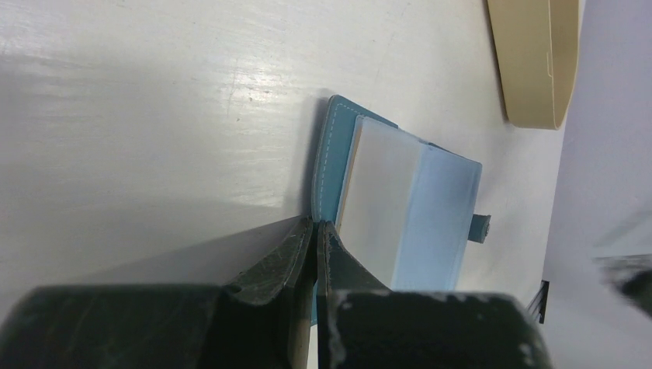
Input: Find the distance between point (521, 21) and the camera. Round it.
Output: About 25 centimeters
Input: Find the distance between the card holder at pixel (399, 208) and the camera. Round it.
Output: About 20 centimeters
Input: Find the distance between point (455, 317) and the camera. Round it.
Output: About 3 centimeters
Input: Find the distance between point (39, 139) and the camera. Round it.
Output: About 8 centimeters
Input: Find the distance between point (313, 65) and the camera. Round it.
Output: About 15 centimeters
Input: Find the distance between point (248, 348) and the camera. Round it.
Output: About 5 centimeters
